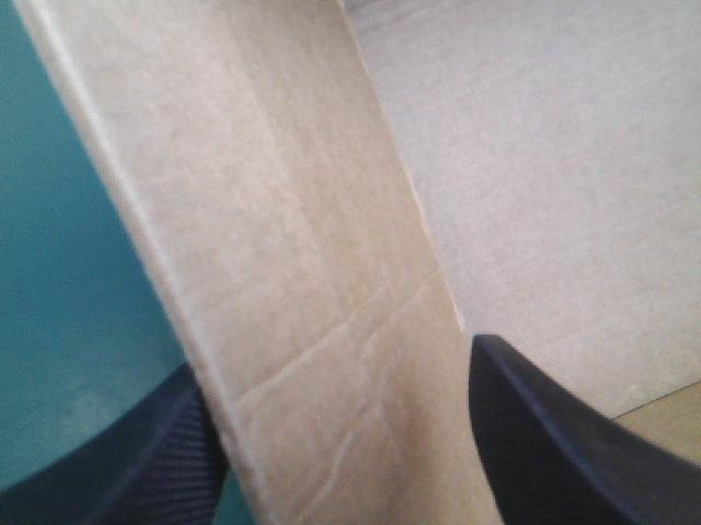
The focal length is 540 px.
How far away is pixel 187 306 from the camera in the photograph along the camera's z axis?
82mm

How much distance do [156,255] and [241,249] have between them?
0.75 inches

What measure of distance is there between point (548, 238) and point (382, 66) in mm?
88

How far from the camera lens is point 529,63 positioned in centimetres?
19.6

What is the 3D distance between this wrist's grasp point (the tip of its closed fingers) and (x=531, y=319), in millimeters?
107

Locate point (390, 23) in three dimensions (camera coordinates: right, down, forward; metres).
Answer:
(0.016, -0.075, 0.193)

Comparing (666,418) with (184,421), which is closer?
(184,421)

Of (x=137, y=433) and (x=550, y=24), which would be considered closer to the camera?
(x=137, y=433)

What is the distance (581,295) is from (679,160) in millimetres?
62

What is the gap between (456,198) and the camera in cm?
19.8

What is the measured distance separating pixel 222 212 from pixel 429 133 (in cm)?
11.8

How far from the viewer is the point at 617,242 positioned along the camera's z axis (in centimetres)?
20.2

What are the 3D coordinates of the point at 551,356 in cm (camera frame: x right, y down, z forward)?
(7.7, 4.5, 20.4)

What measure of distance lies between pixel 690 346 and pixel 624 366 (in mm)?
26

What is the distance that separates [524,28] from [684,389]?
148mm

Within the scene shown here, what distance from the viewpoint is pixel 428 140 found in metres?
0.196

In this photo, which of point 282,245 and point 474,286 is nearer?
point 282,245

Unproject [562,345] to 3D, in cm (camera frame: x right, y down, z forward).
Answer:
(8.1, 4.1, 20.4)

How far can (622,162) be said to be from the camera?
20.0cm

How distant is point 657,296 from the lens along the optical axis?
0.671 feet

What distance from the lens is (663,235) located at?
0.666 feet

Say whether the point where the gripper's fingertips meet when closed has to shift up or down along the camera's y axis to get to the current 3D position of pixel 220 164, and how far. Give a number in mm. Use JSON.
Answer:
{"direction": "up", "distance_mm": 45}

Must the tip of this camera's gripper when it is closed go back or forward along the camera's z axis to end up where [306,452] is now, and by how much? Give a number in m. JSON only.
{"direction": "back", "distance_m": 0.024}

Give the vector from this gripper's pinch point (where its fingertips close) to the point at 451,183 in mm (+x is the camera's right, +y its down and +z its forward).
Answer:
(37, -51, 78)

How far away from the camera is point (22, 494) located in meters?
0.066
